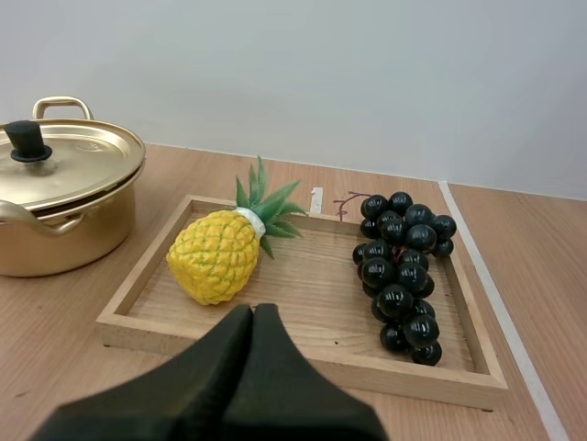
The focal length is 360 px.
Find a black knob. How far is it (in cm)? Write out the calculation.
Position in the image: (25, 137)
Edges: (23, 120), (33, 161)
Size in pixels = √((33 − 23)² + (161 − 120)²) = 42 px
Physical size ≈ 3.1 cm
Distance = focal length × physical size ÷ size in pixels = 360 × 3.1 ÷ 42 = 26.6 cm
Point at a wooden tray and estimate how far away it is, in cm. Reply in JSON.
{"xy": [313, 282], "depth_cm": 29.4}
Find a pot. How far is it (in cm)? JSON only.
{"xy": [70, 170], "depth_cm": 27.8}
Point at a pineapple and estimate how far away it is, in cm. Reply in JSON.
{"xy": [213, 256], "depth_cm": 23.2}
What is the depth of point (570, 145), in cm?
43.2
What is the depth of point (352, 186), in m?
0.45
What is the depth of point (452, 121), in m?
0.43
